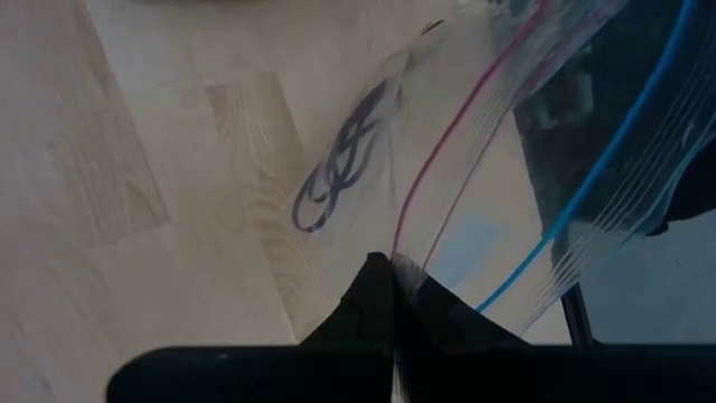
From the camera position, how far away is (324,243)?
0.233 meters

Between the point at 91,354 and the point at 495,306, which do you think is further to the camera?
the point at 495,306

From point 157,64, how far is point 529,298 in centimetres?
30.1

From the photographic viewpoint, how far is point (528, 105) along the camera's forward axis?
0.270 m

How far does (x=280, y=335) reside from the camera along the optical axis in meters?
0.227

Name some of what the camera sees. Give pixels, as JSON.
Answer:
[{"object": "dark purple rubber bands", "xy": [340, 168]}]

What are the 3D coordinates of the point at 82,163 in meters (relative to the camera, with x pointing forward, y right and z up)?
(0.192, -0.149, 0.022)

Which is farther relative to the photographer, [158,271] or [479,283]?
[479,283]

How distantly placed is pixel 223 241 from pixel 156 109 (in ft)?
0.273

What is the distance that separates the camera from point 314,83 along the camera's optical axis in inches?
8.93

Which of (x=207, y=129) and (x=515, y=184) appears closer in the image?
(x=207, y=129)

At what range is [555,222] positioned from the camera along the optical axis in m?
0.287

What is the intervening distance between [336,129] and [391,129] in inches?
1.48

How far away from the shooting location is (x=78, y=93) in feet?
0.625

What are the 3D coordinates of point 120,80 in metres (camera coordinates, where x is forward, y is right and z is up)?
(0.196, -0.131, 0.068)

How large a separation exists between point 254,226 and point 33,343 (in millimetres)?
127

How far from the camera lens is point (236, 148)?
8.46 inches

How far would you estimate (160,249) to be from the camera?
205mm
